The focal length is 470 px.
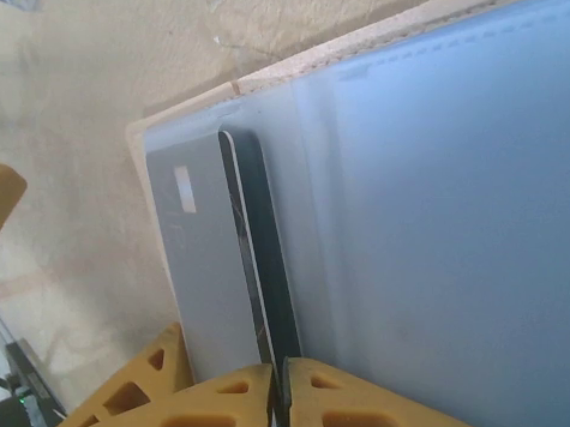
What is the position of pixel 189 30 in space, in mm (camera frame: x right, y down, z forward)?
(-24, -45, 116)

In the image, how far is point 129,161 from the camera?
0.527 feet

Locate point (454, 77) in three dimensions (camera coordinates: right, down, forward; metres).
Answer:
(0.022, -0.018, 0.062)

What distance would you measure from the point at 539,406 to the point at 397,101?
4.8 cm

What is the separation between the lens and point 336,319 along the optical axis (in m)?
0.090

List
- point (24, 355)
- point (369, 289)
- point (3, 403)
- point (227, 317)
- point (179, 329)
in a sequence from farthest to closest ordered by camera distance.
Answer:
1. point (24, 355)
2. point (3, 403)
3. point (179, 329)
4. point (227, 317)
5. point (369, 289)

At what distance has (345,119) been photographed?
0.259ft

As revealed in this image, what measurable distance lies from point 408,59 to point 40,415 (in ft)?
1.392

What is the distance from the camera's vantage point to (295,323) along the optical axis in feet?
0.329

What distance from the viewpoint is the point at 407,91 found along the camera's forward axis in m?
0.068

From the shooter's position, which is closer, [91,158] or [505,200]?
[505,200]

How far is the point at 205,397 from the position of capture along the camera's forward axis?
7.5 centimetres

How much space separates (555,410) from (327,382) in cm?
3.5

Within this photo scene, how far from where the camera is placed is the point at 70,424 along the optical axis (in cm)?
12.3

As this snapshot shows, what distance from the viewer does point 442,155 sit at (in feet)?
0.217

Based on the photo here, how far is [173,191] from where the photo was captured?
112mm

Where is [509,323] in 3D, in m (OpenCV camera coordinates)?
(0.031, 0.015, 0.066)

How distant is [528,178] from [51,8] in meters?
0.189

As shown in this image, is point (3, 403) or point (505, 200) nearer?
point (505, 200)

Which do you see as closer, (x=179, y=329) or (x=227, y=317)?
(x=227, y=317)

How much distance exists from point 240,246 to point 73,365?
0.828 feet

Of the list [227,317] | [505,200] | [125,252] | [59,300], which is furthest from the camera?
[59,300]
